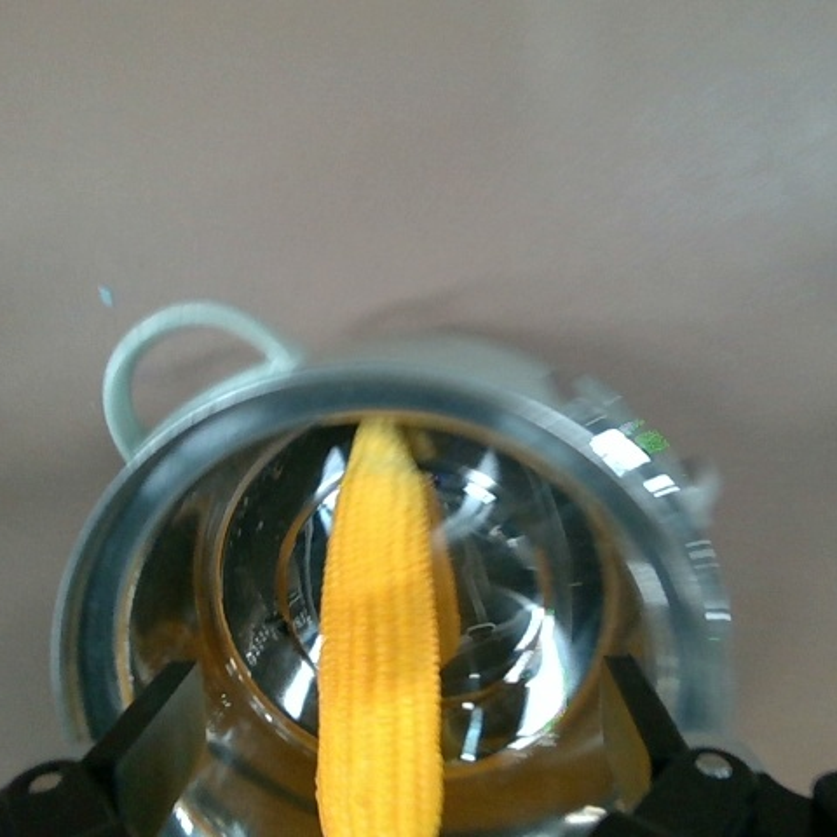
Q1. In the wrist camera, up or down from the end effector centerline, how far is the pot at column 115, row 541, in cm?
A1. 1.1 cm up

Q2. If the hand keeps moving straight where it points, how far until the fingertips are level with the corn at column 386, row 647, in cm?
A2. 6.0 cm

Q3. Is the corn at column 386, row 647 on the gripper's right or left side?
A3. left

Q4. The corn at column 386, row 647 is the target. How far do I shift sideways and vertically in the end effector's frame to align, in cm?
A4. 1.0 cm left, 2.4 cm down

